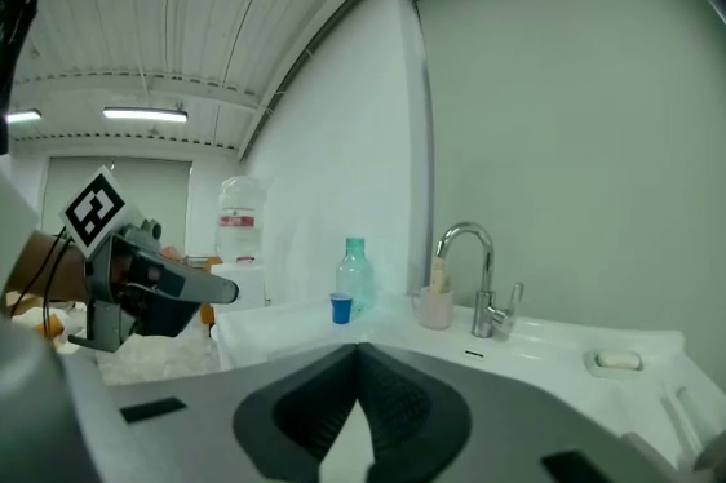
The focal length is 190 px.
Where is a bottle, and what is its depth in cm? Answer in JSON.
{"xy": [354, 275], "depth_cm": 61.9}
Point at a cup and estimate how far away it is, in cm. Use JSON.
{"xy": [432, 308], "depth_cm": 45.9}
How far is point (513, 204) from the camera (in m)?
0.491
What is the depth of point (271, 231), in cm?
180.0
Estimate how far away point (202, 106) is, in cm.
208.0
